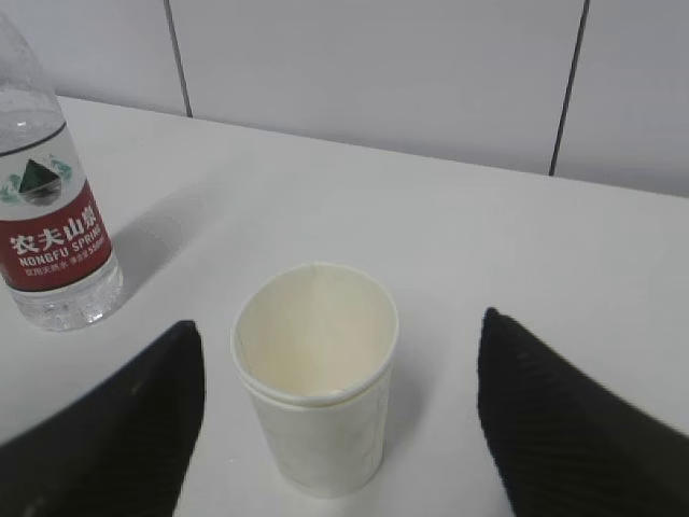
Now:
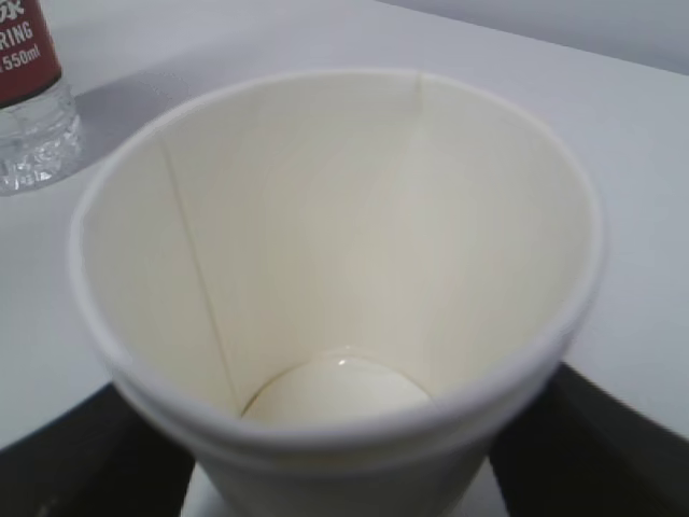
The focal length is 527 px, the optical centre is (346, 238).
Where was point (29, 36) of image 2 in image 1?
[99, 231]
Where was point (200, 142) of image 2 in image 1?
[257, 305]
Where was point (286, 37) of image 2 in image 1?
[234, 175]
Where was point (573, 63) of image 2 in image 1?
[427, 173]
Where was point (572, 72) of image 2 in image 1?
[427, 181]
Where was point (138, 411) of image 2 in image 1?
on the gripper
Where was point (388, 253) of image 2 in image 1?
[333, 330]
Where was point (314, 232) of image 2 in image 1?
[300, 327]
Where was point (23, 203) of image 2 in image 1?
[101, 330]
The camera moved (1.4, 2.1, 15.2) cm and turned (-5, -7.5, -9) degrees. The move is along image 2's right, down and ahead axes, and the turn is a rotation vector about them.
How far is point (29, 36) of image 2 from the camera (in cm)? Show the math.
Same point in image 1: (99, 231)
Lens distortion: small
With the camera's turn undone = (99, 231) rotated by (5, 7.5, 9) degrees = (184, 155)
Disparity in x = 184 − 29 = 155 px
Pixels from centre = 184 − 346 = -162 px
Depth = (focal length × move right − pixels from centre × move ahead) / disparity = (527 × 1.4 − (-162) × 15.2) / 155 = (737.8 − (-2462.4)) / 155 = 3200.2 / 155 = 20.6 cm
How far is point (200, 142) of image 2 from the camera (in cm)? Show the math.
Same point in image 1: (257, 305)
Lens distortion: small
With the camera's turn undone = (257, 305) rotated by (5, 7.5, 9) degrees = (321, 249)
Disparity in x = 321 − 200 = 121 px
Pixels from centre = 321 − 346 = -25 px
Depth = (focal length × move right − pixels from centre × move ahead) / disparity = (527 × 1.4 − (-25) × 15.2) / 121 = (737.8 − (-380)) / 121 = 1117.8 / 121 = 9.2 cm
